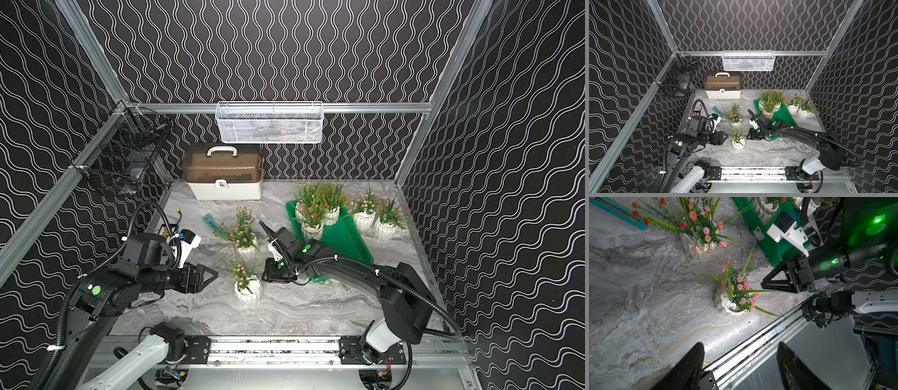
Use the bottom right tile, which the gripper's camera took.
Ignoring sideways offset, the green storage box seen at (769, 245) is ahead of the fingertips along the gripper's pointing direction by 35.1 cm.
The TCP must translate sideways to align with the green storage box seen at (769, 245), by 10.3 cm to the right.
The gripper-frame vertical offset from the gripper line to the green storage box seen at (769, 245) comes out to 4.1 cm up.
